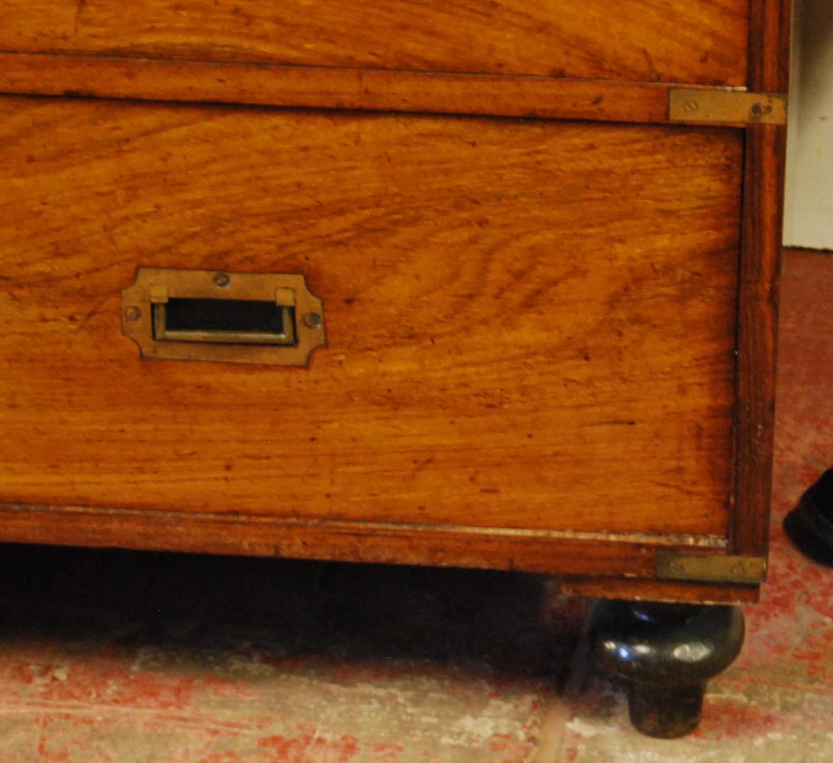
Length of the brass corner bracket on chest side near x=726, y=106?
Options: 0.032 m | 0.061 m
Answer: 0.061 m
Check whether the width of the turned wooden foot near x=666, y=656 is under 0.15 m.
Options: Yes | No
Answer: Yes
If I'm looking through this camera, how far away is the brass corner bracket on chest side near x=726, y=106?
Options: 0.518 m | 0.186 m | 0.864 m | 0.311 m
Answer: 0.864 m
